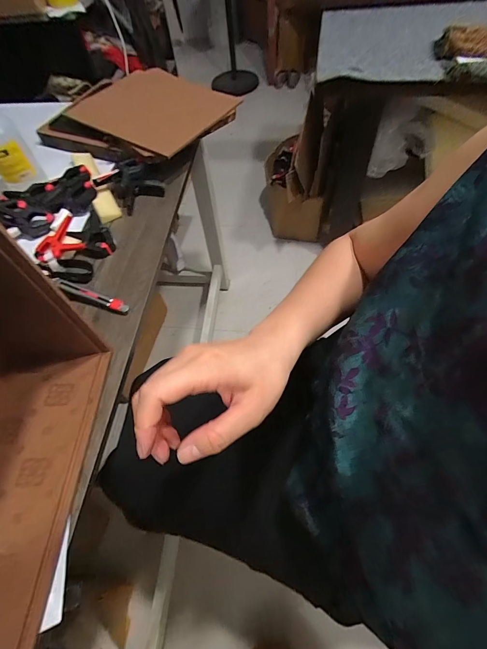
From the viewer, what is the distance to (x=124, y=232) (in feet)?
1.92

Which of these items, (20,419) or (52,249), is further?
(52,249)

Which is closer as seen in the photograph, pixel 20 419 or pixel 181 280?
pixel 20 419

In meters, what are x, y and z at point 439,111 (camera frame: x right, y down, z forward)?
(0.635, -0.690, 1.059)

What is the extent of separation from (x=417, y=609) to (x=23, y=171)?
2.825 feet

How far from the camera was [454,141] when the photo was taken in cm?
110.5

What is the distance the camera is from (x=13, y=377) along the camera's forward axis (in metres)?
0.44

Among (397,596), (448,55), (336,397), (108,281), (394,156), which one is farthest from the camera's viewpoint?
(394,156)

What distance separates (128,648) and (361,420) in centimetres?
100.4

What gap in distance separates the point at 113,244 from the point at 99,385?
26.1 centimetres

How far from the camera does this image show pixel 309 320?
1.048ft

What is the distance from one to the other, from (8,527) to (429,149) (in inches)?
55.30

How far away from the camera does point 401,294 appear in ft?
0.81

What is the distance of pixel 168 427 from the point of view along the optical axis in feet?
0.84

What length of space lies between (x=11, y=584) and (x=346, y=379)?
381 mm

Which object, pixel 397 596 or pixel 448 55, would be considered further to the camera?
pixel 448 55

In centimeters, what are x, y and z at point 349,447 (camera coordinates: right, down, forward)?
(8.5, 9.9, 26.2)

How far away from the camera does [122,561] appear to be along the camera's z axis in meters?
0.88

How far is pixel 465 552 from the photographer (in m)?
0.18

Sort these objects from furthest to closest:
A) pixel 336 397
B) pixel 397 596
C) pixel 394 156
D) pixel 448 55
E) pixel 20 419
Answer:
1. pixel 394 156
2. pixel 448 55
3. pixel 20 419
4. pixel 336 397
5. pixel 397 596

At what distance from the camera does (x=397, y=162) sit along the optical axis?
1079mm

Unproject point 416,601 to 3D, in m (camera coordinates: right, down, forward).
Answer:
(0.101, 0.162, 0.191)

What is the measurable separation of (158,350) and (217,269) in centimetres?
38.8
